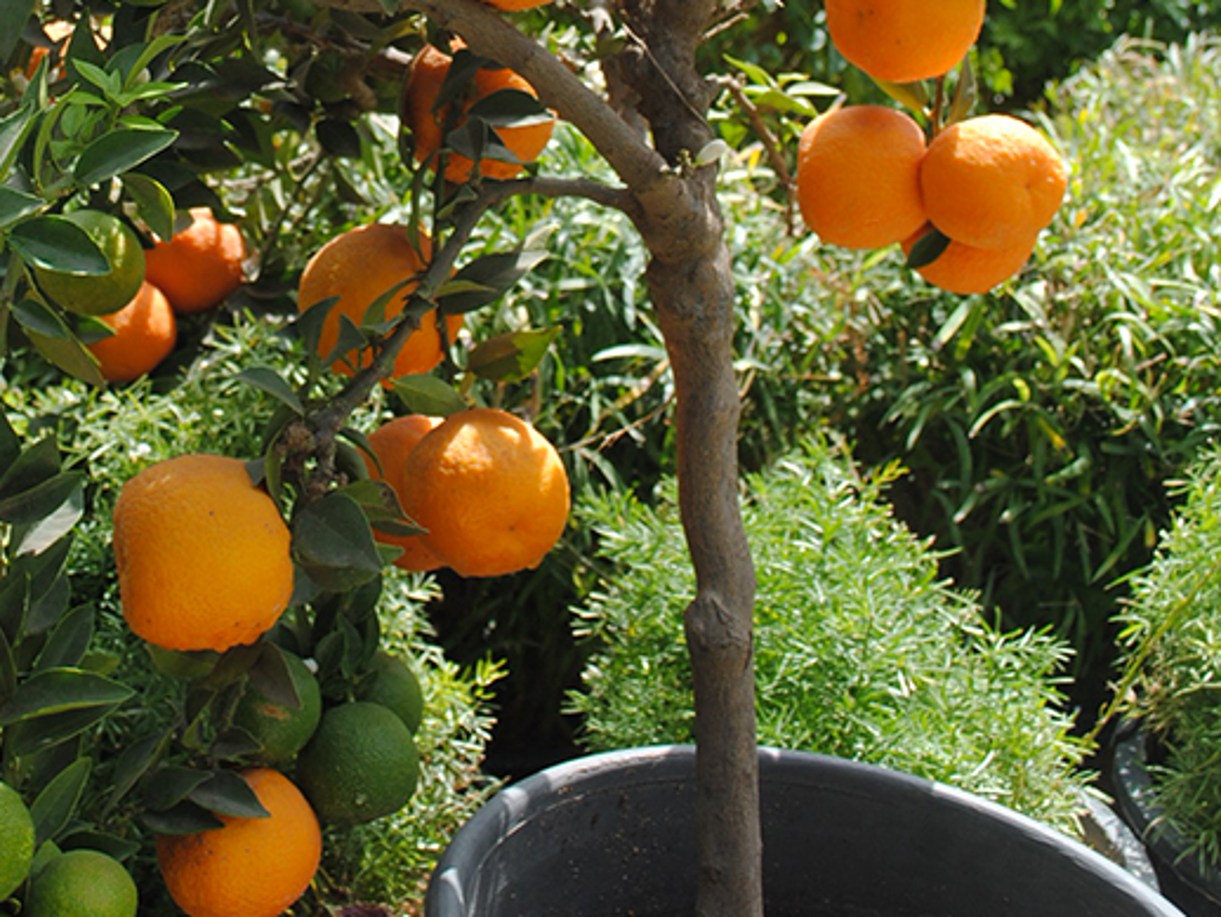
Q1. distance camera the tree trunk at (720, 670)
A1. 37.3 inches

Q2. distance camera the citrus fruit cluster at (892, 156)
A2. 36.7 inches

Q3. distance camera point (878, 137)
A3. 36.8 inches

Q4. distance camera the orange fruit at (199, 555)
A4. 32.5 inches

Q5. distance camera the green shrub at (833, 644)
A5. 47.5 inches

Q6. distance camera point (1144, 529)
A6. 57.6 inches

